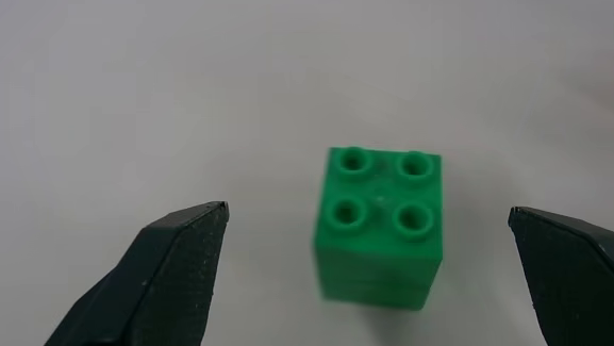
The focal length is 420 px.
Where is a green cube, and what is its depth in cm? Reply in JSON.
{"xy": [379, 224], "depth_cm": 10.3}
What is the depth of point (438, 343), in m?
0.112
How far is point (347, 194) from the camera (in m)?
0.109
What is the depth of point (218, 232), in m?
0.096
